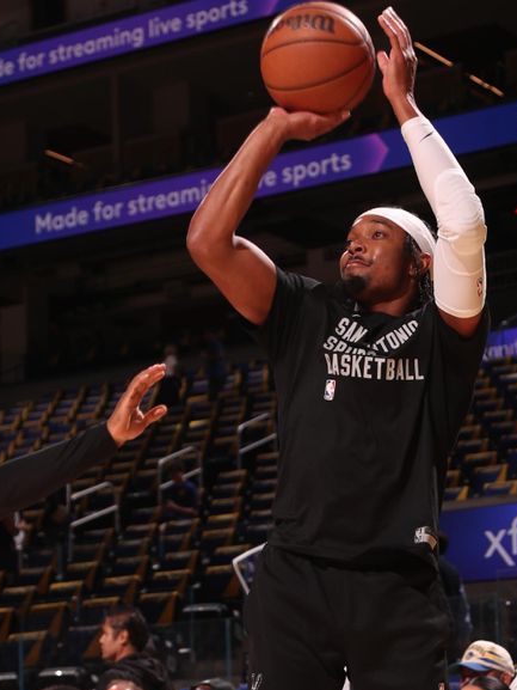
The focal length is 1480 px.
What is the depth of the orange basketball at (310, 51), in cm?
360.9
